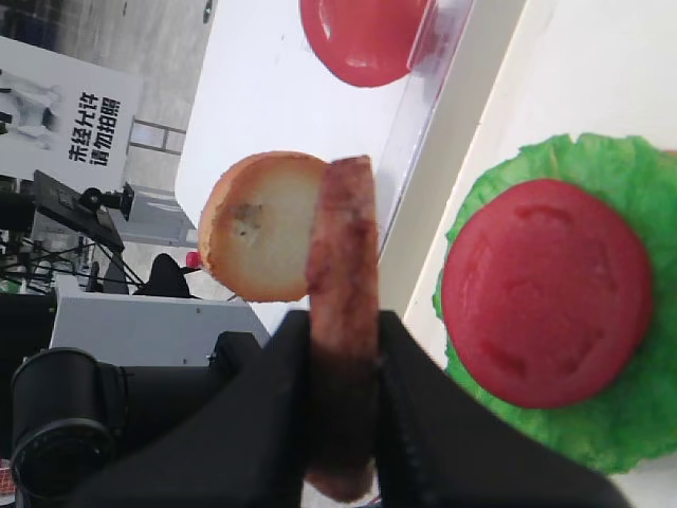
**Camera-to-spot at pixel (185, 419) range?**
By my estimate, the spot at pixel (185, 419) is 40.6 cm from the camera.

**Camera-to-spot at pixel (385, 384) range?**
By my estimate, the spot at pixel (385, 384) is 9.1 cm from the camera.

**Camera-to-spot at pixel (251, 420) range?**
By my estimate, the spot at pixel (251, 420) is 7.3 cm from the camera.

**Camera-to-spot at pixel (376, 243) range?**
By my estimate, the spot at pixel (376, 243) is 10.5 cm from the camera.

